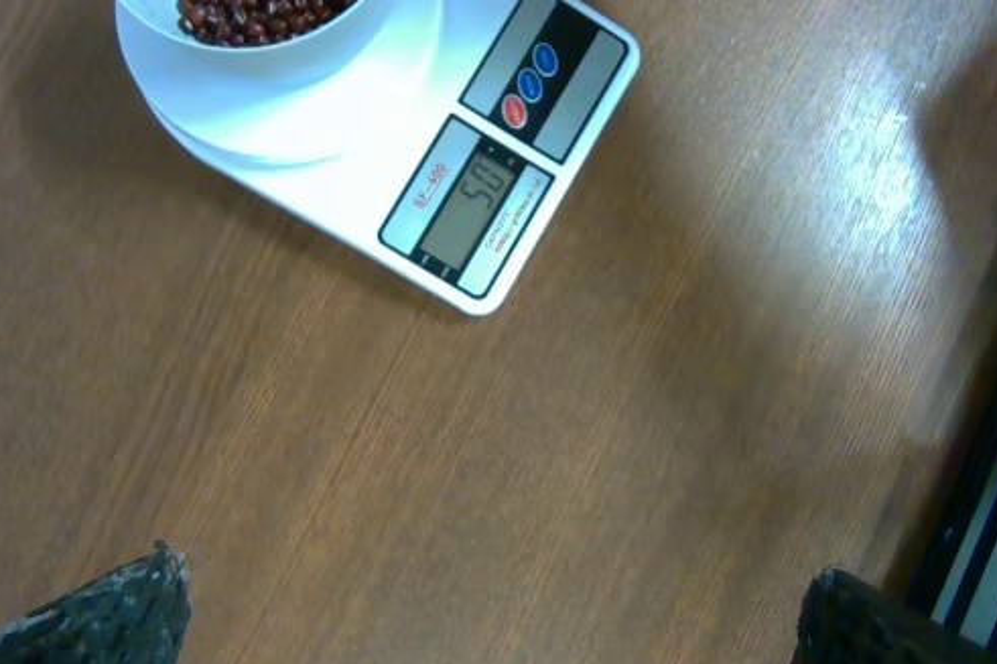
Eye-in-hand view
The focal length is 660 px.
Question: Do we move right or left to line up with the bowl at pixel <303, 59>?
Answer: left

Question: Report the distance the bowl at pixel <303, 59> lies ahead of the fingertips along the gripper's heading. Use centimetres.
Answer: 20.5 centimetres

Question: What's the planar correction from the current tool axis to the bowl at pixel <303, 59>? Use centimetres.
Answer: 7.7 centimetres left, 6.7 centimetres up

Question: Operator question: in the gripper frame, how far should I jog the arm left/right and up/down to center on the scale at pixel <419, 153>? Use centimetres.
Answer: 3.8 centimetres left, 2.8 centimetres up

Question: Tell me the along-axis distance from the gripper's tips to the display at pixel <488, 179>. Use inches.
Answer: 9.2 inches

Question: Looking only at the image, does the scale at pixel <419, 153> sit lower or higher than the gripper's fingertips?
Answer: higher

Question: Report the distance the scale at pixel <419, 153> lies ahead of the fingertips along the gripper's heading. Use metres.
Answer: 0.237 metres

